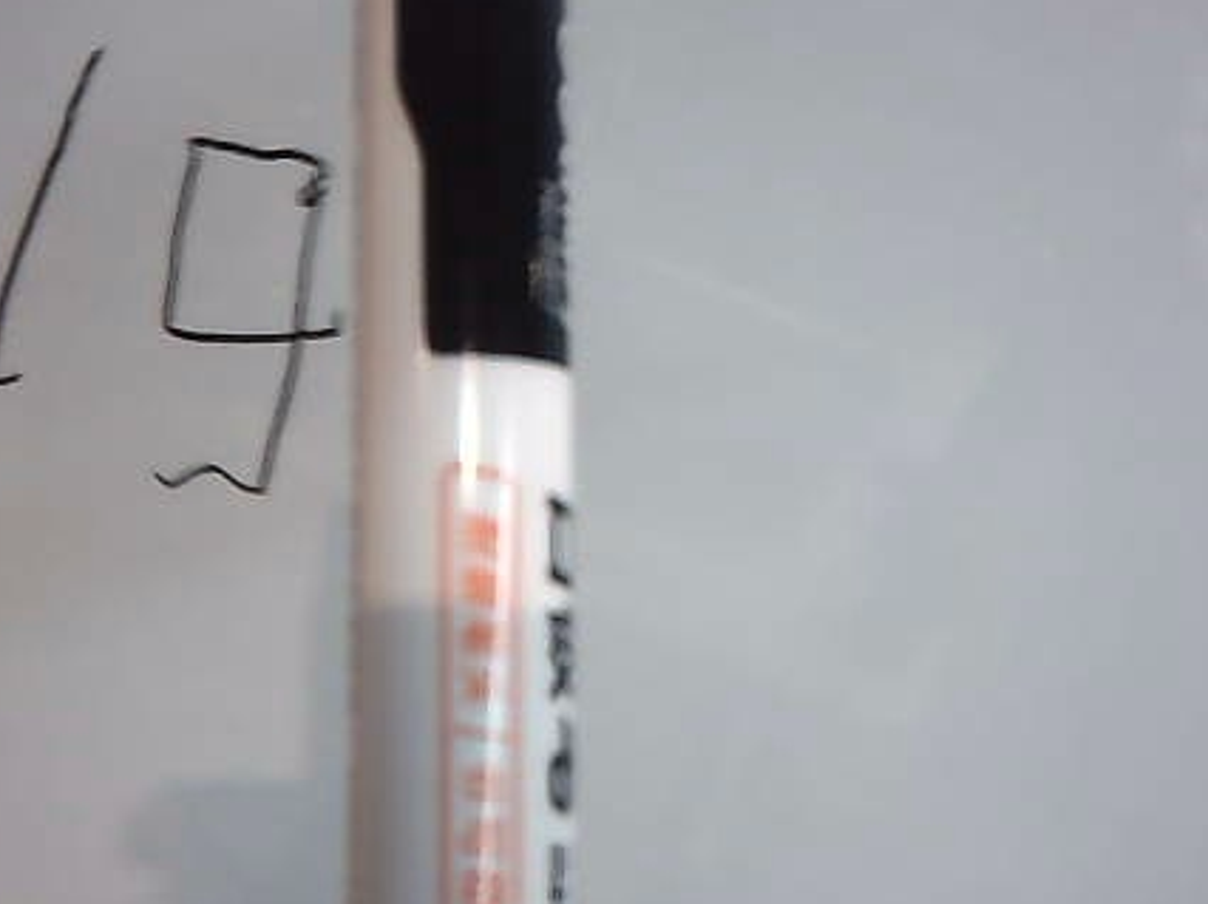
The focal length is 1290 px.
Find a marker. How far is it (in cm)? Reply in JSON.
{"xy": [463, 565], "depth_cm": 8.0}
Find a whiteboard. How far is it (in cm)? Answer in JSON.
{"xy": [988, 480], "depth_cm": 36.2}
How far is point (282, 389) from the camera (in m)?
0.42
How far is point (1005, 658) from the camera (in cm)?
38.6
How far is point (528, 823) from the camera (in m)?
0.08
